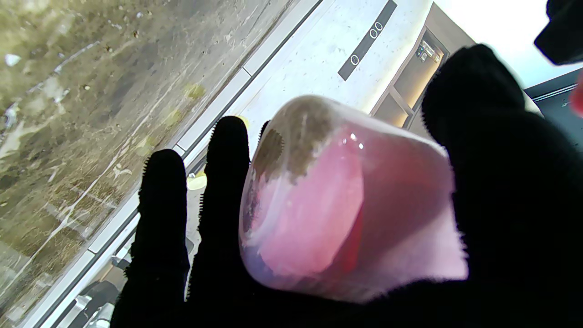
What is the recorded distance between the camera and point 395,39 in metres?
0.82

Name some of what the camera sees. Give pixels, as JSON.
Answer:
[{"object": "pink translucent cup", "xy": [337, 205]}]

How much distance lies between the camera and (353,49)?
0.74 m

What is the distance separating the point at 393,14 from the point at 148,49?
2.971ft

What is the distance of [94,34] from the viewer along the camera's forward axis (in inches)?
4.67

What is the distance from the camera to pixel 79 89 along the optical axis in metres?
0.13

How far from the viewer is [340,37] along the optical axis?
0.72m

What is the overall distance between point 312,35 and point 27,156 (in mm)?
688

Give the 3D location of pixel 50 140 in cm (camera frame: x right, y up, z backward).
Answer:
(-13.3, 1.3, -14.0)

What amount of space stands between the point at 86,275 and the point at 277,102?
52.4 cm

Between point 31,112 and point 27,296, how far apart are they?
1.013 ft

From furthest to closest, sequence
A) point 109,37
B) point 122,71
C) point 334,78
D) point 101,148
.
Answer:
point 334,78
point 101,148
point 122,71
point 109,37

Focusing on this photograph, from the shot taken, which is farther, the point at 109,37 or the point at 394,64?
the point at 394,64

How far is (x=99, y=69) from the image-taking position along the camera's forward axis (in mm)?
138

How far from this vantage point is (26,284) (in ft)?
0.84

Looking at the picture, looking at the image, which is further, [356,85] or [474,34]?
[474,34]

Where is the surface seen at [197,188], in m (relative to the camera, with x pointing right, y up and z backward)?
(-0.184, -0.056, -0.537)

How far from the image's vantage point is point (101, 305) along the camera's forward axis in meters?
0.44
